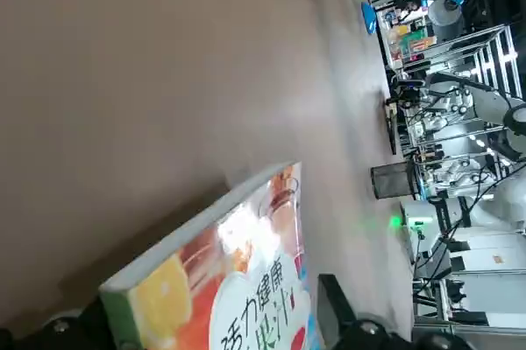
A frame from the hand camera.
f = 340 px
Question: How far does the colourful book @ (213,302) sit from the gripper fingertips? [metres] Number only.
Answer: 0.012

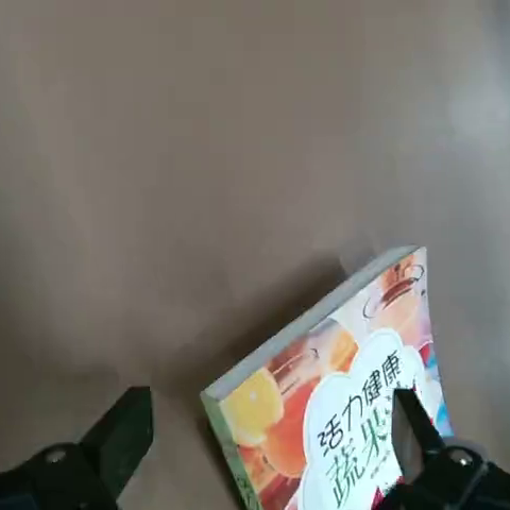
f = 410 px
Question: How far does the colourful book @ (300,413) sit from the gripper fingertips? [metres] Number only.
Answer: 0.057

